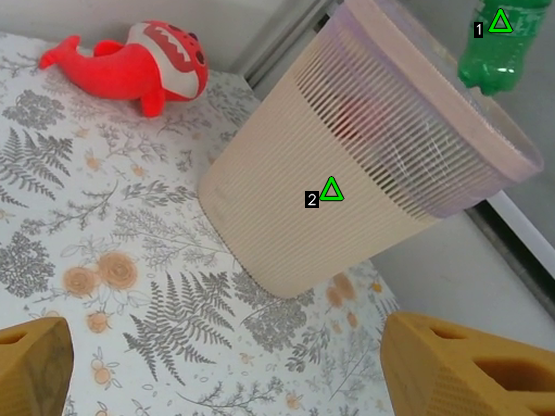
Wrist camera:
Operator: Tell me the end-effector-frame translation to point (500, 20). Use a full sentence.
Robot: The TCP reaches point (500, 20) after a tool-frame translation of 0.26 m to the right, 0.03 m up and 0.36 m forward.
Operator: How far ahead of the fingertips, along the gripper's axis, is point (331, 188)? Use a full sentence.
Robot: Depth-wise, along the approach, point (331, 188) lies in front of the fingers by 0.30 m.
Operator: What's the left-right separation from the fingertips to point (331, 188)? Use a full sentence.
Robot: Seen from the wrist camera, point (331, 188) is offset from the fingertips by 0.11 m to the right.
